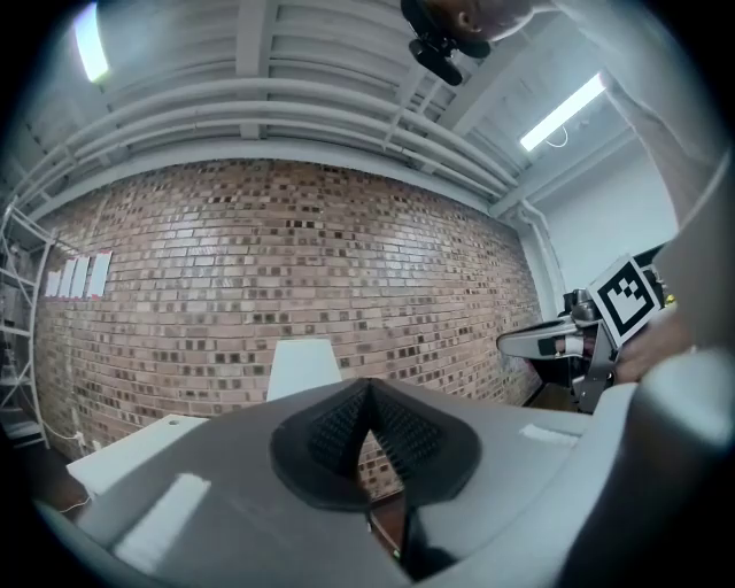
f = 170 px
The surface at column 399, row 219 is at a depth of 123 cm.
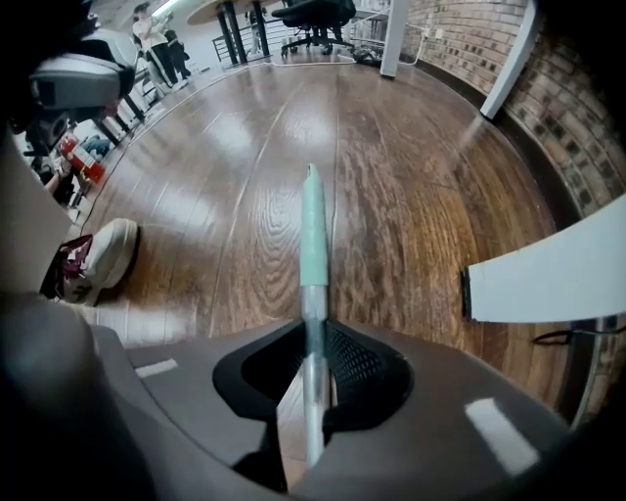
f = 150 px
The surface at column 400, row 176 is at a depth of 15 cm.
